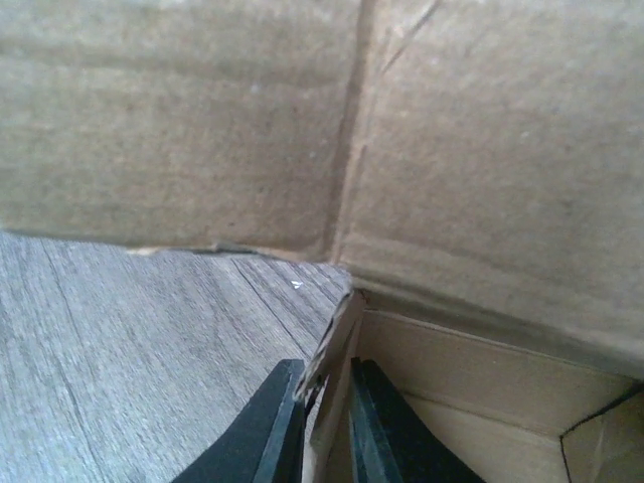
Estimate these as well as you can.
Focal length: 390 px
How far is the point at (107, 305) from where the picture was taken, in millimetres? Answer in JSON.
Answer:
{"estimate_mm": 204}
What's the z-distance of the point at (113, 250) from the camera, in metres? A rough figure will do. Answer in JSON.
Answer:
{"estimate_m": 0.23}
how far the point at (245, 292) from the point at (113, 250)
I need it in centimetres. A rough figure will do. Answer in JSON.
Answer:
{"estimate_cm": 8}
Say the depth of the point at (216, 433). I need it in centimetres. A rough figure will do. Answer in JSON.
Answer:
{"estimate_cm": 17}
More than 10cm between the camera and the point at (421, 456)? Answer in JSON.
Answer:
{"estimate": false}
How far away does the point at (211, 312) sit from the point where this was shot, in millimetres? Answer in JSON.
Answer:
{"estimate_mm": 209}
